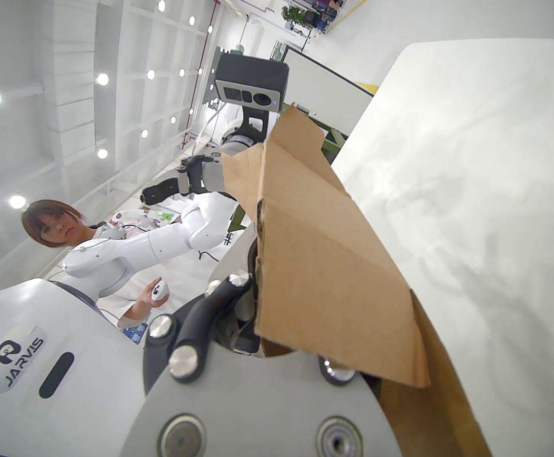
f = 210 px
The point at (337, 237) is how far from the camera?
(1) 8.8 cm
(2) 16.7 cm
1
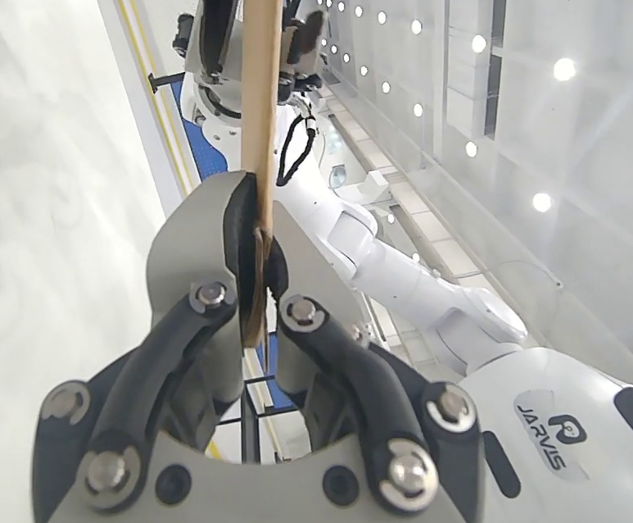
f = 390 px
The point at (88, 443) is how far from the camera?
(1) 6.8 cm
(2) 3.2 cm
1
